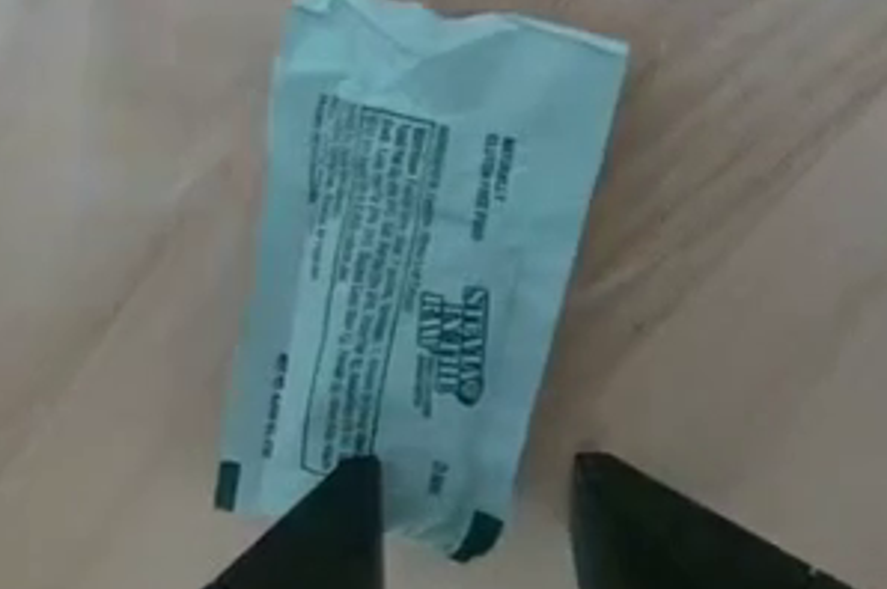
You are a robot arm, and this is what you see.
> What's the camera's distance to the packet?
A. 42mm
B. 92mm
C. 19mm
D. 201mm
B.
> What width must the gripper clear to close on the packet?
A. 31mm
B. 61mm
A.
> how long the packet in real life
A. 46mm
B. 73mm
A.
